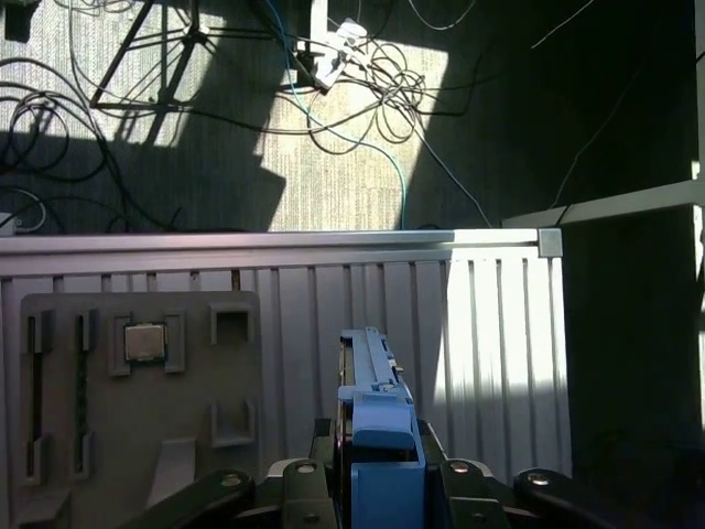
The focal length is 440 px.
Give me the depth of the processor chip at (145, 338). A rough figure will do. I'd say 40 cm.
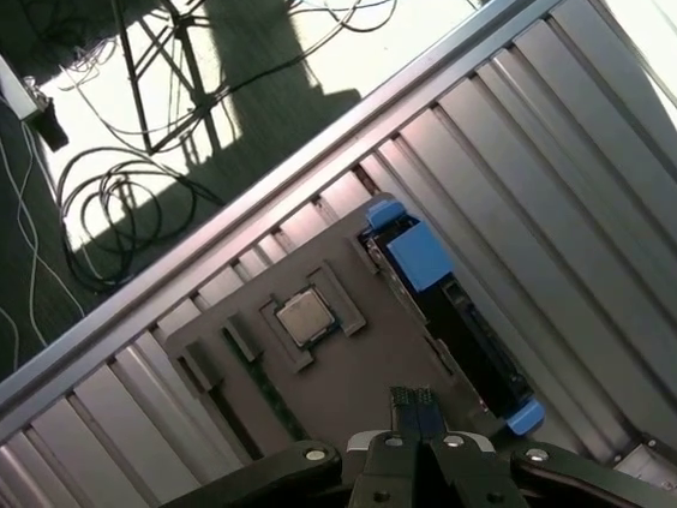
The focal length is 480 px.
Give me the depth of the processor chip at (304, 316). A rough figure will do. I'd say 35 cm.
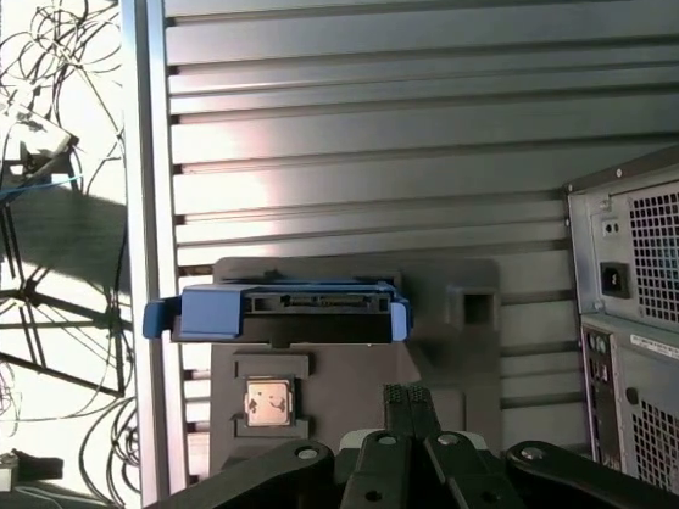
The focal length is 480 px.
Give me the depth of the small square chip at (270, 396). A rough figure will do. I'd say 35 cm.
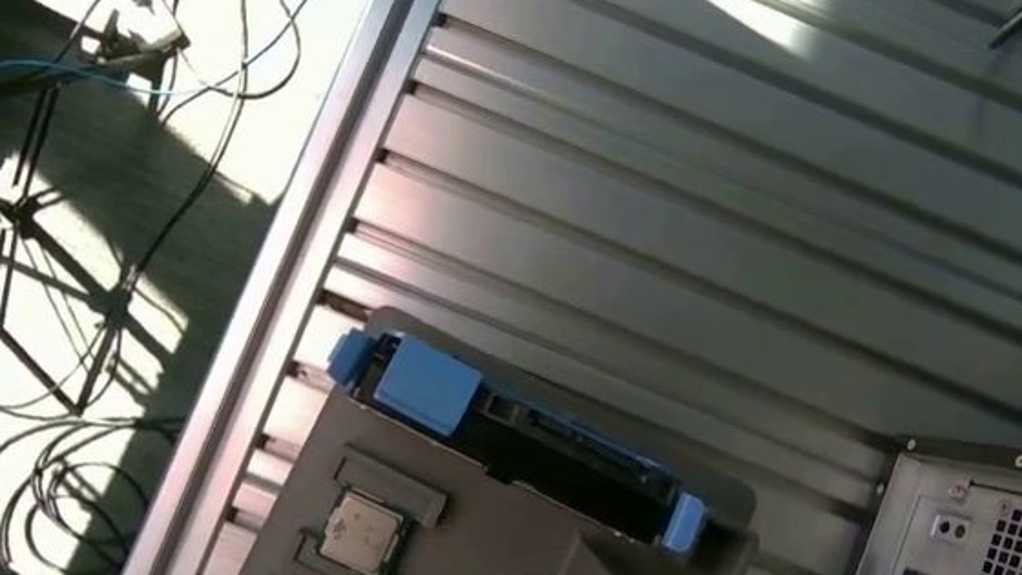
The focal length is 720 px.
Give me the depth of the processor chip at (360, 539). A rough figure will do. I'd say 35 cm.
